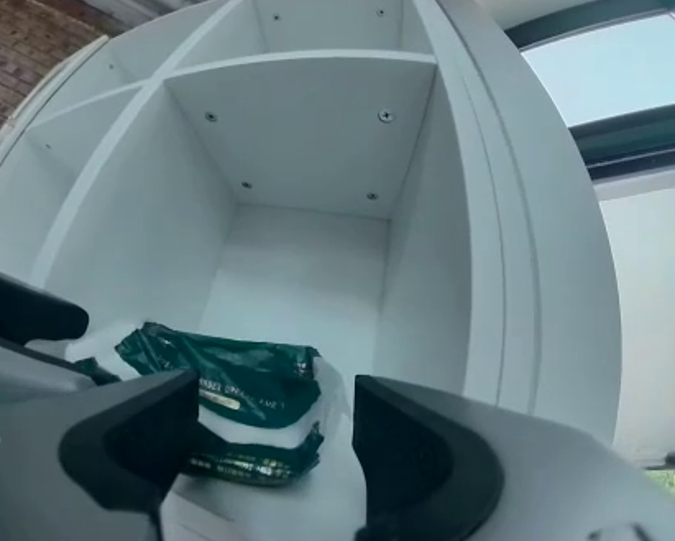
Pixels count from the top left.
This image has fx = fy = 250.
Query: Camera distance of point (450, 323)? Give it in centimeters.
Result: Looks like 11.7 cm.
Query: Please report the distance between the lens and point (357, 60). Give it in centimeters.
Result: Its depth is about 15.9 cm.
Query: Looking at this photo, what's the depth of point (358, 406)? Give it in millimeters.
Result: I'd estimate 92 mm.
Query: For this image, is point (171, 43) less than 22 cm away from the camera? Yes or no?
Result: No
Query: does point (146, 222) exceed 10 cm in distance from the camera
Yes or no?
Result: Yes
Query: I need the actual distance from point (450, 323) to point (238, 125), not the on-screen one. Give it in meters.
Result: approx 0.263 m
